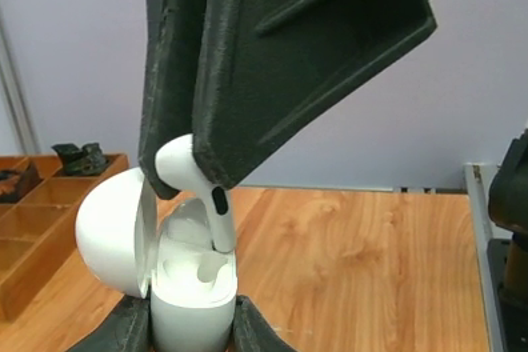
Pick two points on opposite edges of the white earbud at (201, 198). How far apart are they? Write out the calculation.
Real size ≈ 3.0 cm
Edges: (168, 143), (233, 250)
Size in the image = sqrt((233 - 168)^2 + (250 - 143)^2) = 125 px
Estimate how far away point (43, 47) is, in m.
0.86
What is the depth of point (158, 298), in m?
0.12
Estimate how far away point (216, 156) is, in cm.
10.6
